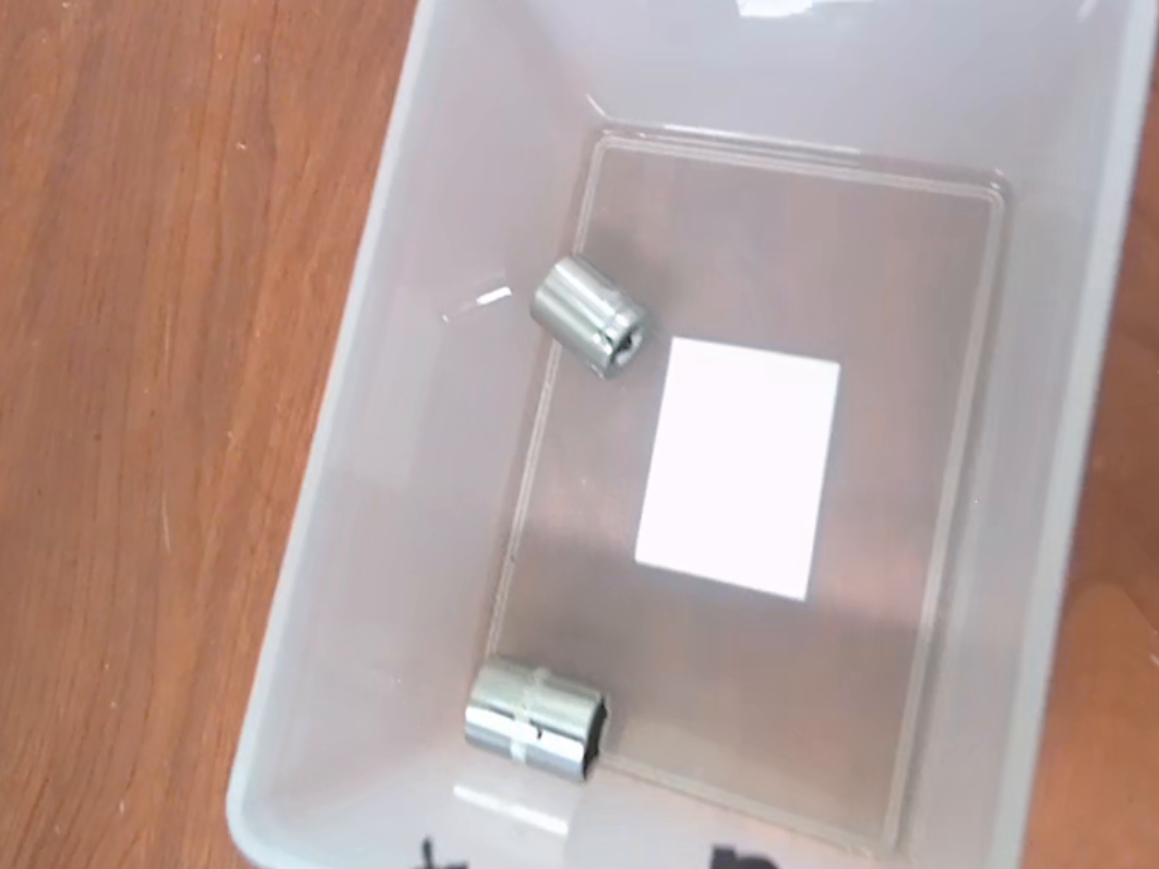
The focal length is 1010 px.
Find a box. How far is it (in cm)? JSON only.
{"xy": [365, 545], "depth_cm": 17.3}
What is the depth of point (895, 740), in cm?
19.5
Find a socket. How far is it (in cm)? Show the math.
Location: (539, 731)
Edge pixels: (470, 693), (600, 740)
Apparent size = sqrt((600 - 470)^2 + (740 - 693)^2) = 138 px
True size ≈ 2.7 cm
Distance = focal length * true size / apparent size = 1010 * 2.7 / 138 = 19.8 cm
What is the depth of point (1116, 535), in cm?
19.1
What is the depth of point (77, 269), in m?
0.280
